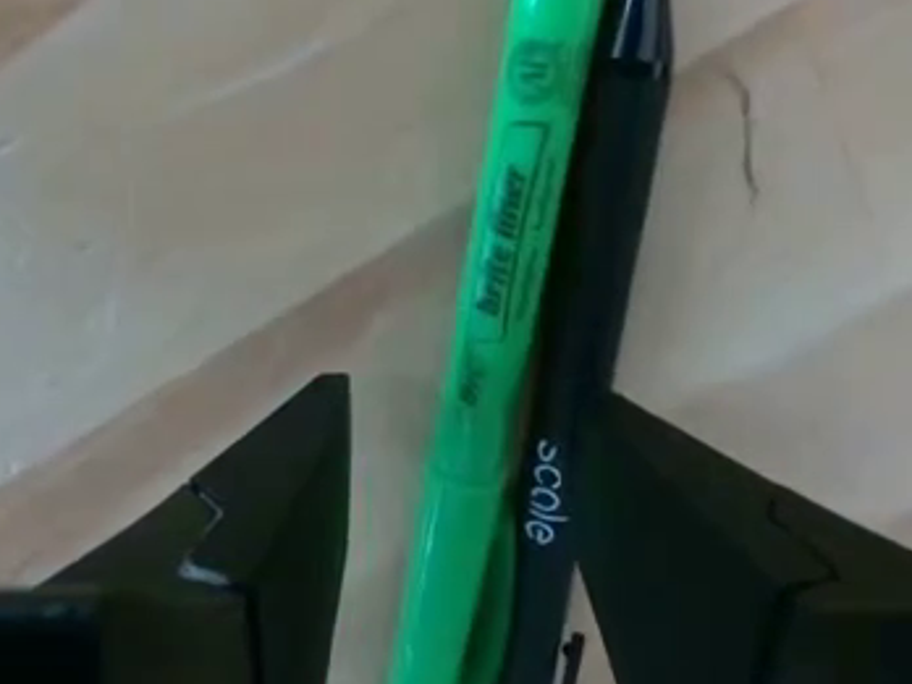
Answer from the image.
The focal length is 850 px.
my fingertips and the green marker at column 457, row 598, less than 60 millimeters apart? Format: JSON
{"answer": true}
